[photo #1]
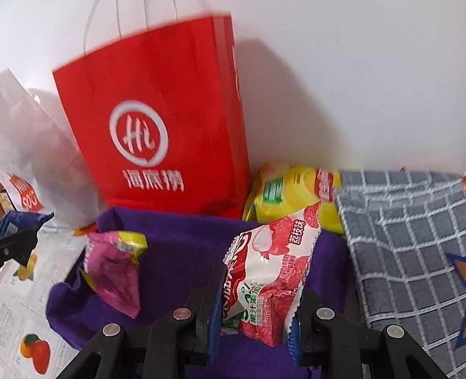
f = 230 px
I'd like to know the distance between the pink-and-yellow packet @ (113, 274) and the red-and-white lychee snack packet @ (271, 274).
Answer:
about 216 millimeters
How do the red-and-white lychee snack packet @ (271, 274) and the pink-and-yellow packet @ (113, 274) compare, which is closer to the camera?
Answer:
the red-and-white lychee snack packet
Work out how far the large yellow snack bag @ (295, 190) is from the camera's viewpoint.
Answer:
about 305 millimeters
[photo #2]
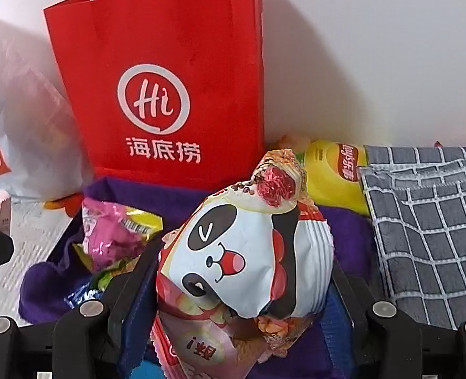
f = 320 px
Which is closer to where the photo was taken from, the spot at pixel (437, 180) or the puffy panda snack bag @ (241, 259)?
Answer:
the puffy panda snack bag @ (241, 259)
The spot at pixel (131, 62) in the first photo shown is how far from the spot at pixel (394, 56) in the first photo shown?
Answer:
about 329 millimeters
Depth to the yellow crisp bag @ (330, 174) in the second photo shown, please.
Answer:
about 387 millimeters
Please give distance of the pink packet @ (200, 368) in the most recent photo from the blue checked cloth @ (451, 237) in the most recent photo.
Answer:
about 341 millimeters
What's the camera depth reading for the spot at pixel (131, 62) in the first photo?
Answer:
about 192 millimeters
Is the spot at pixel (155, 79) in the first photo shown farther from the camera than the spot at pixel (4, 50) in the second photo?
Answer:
no
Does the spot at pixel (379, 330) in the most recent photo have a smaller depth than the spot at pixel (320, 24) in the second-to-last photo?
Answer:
yes
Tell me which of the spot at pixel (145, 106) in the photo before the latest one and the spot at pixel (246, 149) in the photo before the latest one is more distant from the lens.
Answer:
the spot at pixel (246, 149) in the photo before the latest one
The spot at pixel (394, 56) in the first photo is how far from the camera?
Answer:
about 229 millimeters
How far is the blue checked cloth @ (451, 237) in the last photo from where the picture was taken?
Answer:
about 313 millimeters
